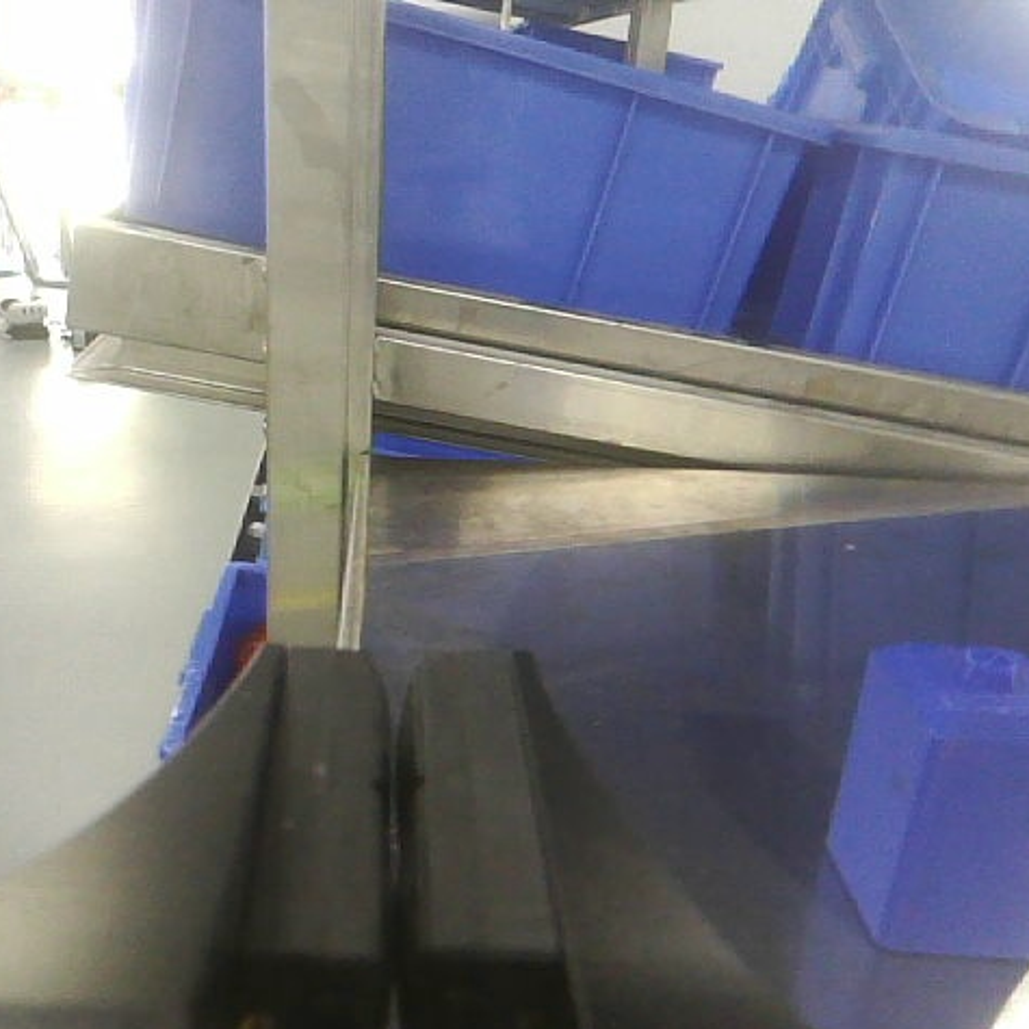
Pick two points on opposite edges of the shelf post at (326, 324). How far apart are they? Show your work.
Real span ≈ 6.0 cm
Opposite edges: (267, 324), (375, 324)
Apparent span = 375 - 267 = 108 px
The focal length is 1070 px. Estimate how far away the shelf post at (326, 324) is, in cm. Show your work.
Distance from the camera = focal length · real span / apparent span = 1070 · 6.0 / 108 = 59.4 cm
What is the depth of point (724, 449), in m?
0.658
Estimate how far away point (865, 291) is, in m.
0.697
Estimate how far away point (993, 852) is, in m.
0.268
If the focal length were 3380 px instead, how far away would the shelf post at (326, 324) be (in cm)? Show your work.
Distance from the camera = focal length · real span / apparent span = 3380 · 6.0 / 108 = 187.8 cm
